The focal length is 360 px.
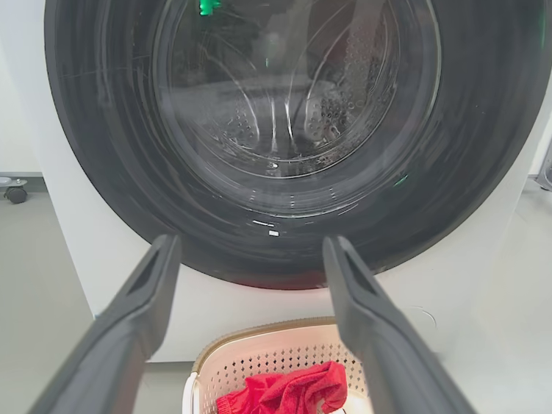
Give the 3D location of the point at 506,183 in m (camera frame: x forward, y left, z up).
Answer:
(0.458, -0.282, 0.029)

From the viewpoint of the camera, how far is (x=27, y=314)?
712 millimetres

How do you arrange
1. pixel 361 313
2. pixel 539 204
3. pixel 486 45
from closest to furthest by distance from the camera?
pixel 361 313 → pixel 486 45 → pixel 539 204

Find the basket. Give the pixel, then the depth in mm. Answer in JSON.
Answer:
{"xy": [258, 354], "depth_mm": 529}

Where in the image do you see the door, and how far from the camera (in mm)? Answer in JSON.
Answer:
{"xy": [295, 76], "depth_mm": 416}

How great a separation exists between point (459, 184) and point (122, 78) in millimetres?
378

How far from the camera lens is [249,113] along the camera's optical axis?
0.437 meters

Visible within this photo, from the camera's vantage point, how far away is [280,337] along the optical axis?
1.741 feet

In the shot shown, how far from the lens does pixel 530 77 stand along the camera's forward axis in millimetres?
342

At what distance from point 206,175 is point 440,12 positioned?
306 mm

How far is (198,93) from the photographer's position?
1.353 ft

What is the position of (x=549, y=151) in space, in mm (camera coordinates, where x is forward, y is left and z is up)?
(1116, -824, 168)

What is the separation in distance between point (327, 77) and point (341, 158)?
10.3 centimetres

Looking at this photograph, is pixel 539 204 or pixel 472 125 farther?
pixel 539 204

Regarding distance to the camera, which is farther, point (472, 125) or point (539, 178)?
point (539, 178)

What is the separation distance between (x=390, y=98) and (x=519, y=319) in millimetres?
584

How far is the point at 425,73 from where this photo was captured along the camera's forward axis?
0.397m

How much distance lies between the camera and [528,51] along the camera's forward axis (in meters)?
0.330

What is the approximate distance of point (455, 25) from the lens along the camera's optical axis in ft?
1.126
